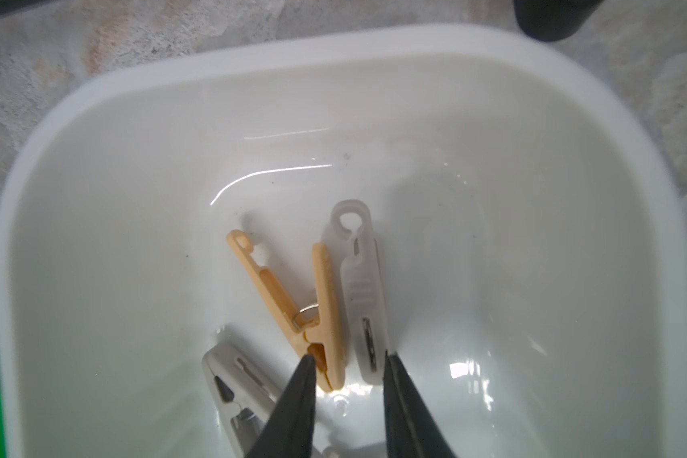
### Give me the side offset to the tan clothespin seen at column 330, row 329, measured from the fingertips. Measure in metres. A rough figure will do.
left 0.01 m

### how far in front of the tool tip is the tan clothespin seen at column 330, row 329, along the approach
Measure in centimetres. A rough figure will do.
~2 cm

